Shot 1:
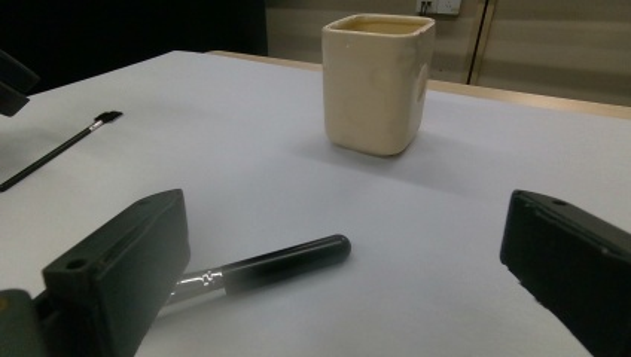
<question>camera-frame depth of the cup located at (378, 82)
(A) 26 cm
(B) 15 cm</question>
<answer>A</answer>
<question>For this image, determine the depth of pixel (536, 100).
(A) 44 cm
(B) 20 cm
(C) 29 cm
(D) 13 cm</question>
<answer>A</answer>
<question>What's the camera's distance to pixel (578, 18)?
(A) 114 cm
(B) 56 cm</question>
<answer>A</answer>
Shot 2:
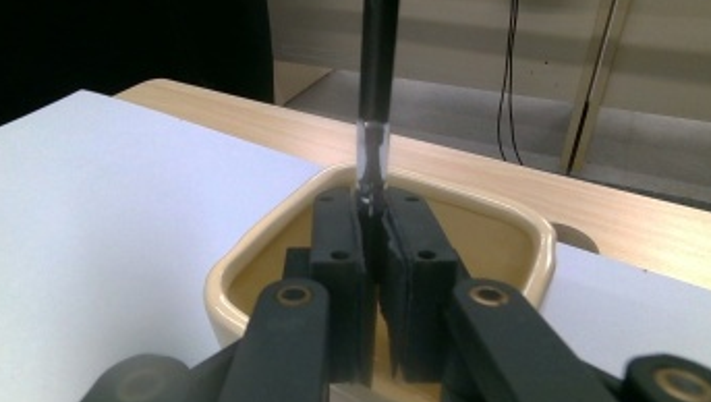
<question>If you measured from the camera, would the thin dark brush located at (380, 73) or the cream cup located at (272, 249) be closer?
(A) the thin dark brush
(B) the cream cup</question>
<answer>A</answer>
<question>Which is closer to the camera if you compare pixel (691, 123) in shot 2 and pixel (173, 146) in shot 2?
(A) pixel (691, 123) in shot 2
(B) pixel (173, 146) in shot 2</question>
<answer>B</answer>
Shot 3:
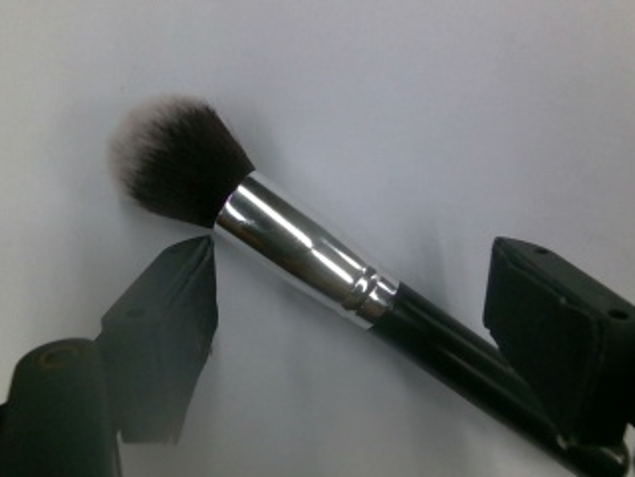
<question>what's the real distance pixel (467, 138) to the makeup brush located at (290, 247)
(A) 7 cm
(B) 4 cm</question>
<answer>A</answer>
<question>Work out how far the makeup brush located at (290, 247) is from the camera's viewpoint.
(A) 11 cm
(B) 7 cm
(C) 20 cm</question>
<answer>A</answer>
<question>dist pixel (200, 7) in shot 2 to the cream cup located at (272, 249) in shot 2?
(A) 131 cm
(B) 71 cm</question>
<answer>A</answer>
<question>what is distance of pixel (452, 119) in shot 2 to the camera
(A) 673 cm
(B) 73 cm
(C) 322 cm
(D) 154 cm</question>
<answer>D</answer>
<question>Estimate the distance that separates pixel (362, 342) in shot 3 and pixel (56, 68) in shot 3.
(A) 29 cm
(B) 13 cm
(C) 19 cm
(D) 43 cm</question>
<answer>B</answer>
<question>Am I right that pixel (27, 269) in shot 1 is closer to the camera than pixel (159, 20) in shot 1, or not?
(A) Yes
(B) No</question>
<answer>A</answer>
